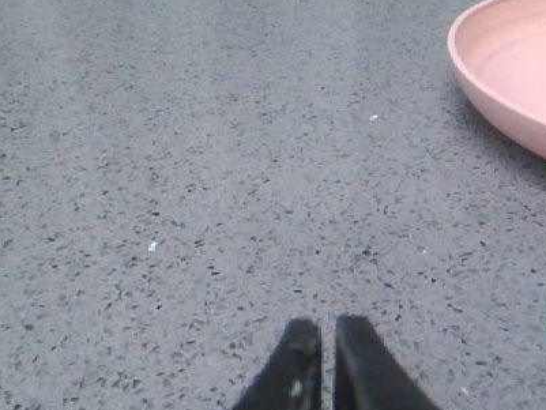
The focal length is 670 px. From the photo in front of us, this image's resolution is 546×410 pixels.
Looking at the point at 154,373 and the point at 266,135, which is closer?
the point at 154,373

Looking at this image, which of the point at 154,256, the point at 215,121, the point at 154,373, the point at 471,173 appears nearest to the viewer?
the point at 154,373

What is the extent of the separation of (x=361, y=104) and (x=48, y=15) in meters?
0.214

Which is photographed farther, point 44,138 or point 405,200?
point 44,138

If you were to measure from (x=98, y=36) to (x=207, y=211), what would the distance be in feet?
0.628

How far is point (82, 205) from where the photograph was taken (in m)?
0.244

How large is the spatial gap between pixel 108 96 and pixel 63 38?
85 millimetres

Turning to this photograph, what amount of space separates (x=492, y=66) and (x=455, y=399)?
200 mm

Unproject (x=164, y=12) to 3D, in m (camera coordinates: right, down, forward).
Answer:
(-0.066, -0.118, 0.420)

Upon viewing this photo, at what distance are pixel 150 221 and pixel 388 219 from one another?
3.24 inches

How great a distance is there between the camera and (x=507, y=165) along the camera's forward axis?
0.261m

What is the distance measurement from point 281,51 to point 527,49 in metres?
0.130

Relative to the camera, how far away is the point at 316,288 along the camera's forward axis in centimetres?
20.3

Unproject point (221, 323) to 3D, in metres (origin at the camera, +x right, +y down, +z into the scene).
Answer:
(-0.015, 0.034, 0.192)

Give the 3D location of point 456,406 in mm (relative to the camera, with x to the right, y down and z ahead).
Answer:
(46, 50, 165)

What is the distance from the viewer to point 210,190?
25.1cm

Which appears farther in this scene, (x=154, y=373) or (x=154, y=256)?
(x=154, y=256)

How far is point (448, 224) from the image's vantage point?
0.230m

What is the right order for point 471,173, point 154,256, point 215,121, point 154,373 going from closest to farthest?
point 154,373 → point 154,256 → point 471,173 → point 215,121

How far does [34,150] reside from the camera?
10.90 inches

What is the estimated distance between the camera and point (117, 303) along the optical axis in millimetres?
201

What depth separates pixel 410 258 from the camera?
0.214 m

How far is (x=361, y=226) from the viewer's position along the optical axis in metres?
0.229
